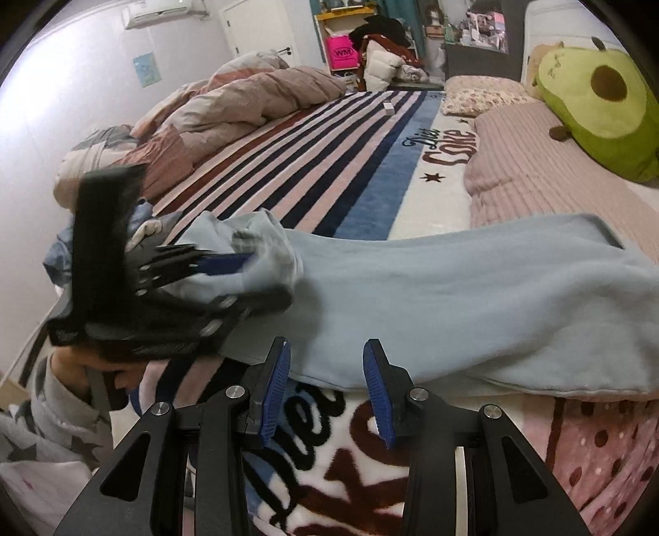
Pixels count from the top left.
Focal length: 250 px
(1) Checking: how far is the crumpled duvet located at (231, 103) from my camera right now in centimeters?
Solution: about 66.1 cm
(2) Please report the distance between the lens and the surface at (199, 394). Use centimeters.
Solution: about 19.9 cm
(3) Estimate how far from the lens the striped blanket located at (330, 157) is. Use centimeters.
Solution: about 48.5 cm
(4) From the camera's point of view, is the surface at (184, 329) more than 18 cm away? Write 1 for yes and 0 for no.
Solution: 0
